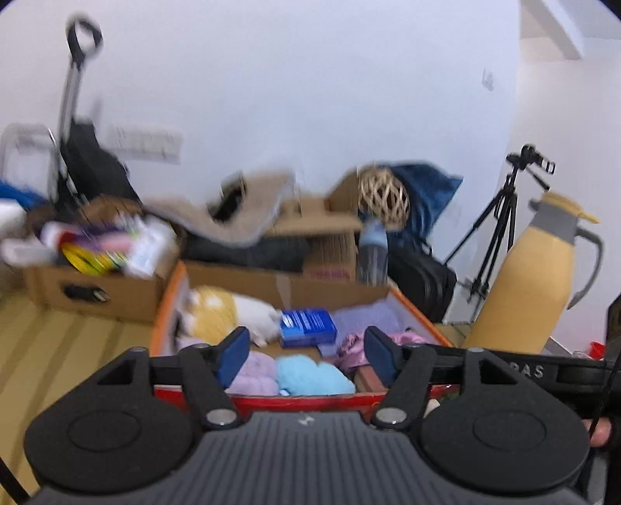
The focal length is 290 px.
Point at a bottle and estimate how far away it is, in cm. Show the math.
Pixel: (372, 269)
Opposite edges: (358, 250), (388, 252)
Apparent span = sqrt((388 - 358)**2 + (252 - 250)**2) = 30 px
Physical span ~ 6.9 cm
Depth = focal length * physical span / apparent span = 290 * 6.9 / 30 = 66.7 cm
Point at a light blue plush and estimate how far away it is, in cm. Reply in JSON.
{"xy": [300, 376], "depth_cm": 27.7}
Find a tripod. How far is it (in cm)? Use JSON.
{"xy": [503, 204], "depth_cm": 89.7}
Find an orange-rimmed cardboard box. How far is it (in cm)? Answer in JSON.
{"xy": [281, 290], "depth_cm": 42.5}
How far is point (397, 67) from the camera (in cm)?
86.4
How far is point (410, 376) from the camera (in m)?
0.078
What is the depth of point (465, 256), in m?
1.253
